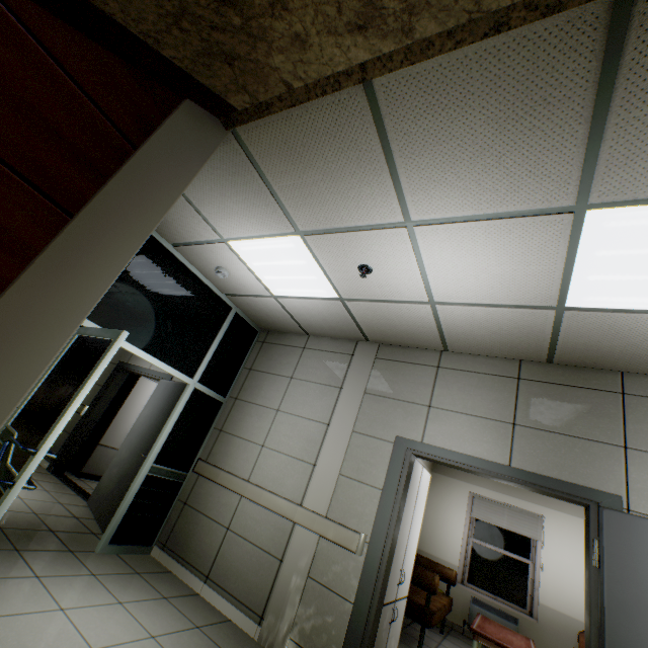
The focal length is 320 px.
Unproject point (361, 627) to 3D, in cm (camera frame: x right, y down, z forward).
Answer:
(33, 263, 281)

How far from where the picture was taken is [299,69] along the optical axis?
1.60 meters

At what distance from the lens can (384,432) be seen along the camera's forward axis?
366 centimetres

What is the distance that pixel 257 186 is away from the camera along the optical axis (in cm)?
260

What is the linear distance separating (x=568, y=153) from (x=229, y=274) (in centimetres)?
347

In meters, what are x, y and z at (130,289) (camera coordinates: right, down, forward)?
(-2.17, -0.39, 3.62)

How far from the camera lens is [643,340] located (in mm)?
2574

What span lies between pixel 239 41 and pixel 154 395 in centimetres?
533

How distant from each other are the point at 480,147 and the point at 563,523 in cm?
763

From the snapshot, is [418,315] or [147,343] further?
[147,343]

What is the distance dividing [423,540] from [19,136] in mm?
8648

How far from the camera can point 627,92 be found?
137 centimetres

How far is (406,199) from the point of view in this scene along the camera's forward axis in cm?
221

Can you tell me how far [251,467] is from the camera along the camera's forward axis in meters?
4.12

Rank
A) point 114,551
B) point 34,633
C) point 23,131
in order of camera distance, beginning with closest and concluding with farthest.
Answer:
point 23,131 → point 34,633 → point 114,551

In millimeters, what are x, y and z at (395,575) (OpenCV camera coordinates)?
(789, 2782, 3582)

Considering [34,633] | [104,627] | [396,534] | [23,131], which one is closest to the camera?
[23,131]

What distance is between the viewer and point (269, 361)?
16.3 ft

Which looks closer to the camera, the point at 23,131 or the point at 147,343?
the point at 23,131

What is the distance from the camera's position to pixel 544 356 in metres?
3.24

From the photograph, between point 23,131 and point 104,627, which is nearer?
point 23,131

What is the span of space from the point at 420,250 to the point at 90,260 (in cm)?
216

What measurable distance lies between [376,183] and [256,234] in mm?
1398
